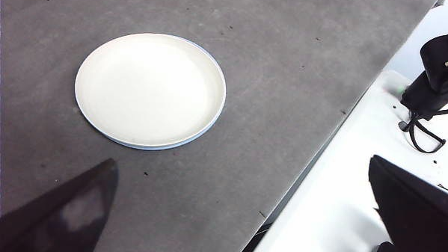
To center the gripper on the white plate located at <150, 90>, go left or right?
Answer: left
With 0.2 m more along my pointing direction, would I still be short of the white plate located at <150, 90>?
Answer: yes
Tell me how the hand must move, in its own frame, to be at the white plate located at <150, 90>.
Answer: 0.141 m left, 0.113 m down, 0.365 m forward
